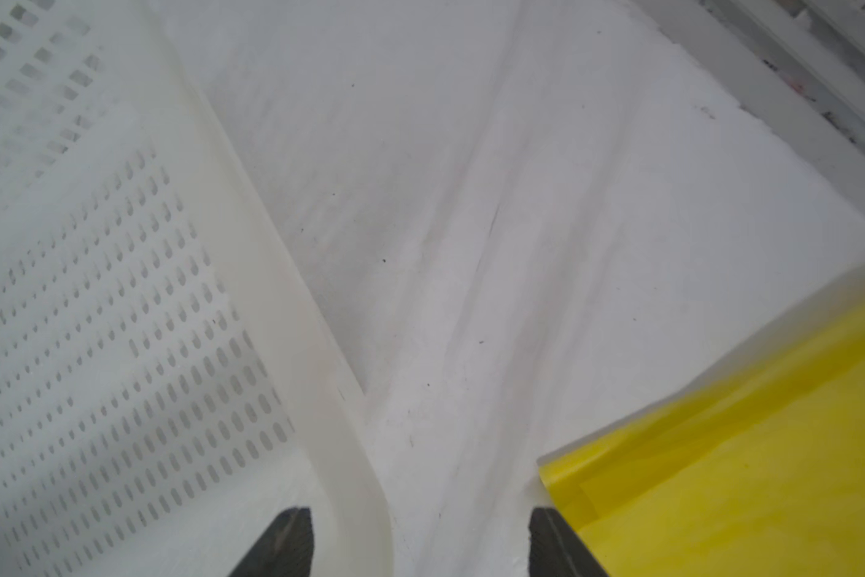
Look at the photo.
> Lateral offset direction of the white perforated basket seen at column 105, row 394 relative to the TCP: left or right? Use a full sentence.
Relative to the gripper, the white perforated basket seen at column 105, row 394 is on the left.
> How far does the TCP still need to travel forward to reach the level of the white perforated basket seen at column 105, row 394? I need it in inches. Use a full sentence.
Measured along the approach axis, the fingertips are short of the white perforated basket seen at column 105, row 394 by 5.0 in.
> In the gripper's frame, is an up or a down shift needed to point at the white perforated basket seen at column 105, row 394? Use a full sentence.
For pointing at the white perforated basket seen at column 105, row 394, the required vertical shift in the end effector's frame is down.
